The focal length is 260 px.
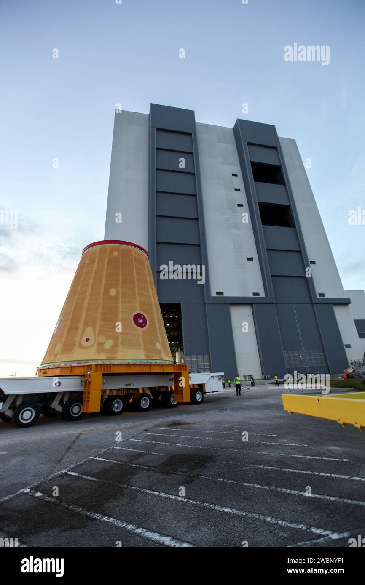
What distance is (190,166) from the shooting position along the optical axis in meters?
40.2

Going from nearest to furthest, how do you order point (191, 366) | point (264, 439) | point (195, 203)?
point (264, 439), point (191, 366), point (195, 203)

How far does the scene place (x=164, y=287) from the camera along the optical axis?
3362 cm

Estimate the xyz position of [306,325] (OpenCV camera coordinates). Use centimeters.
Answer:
(1742, 472, 3653)

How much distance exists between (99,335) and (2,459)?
7469 millimetres

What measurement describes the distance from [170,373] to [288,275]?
30.1m

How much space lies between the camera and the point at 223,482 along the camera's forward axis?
4.00 m

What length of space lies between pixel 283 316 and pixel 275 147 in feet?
99.3

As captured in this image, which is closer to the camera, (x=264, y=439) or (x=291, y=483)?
(x=291, y=483)

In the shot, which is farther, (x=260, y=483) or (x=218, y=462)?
(x=218, y=462)

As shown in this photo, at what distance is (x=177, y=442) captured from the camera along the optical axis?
21.3ft

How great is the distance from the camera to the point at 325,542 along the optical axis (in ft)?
8.07

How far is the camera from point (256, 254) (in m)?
39.0

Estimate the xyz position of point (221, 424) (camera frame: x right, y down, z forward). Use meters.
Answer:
(1.25, 4.30, 8.41)

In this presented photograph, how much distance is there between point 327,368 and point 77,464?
1477 inches

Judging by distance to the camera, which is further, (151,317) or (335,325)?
(335,325)

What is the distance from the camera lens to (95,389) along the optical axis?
1091 cm

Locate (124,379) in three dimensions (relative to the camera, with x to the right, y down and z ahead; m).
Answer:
(-2.80, 4.18, 12.46)

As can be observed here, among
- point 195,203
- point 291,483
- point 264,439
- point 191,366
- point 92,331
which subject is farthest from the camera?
point 195,203

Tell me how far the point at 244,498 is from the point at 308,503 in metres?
0.79

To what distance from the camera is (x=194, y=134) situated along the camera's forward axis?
41.8m

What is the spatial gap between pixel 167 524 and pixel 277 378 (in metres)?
28.7

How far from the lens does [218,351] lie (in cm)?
3244
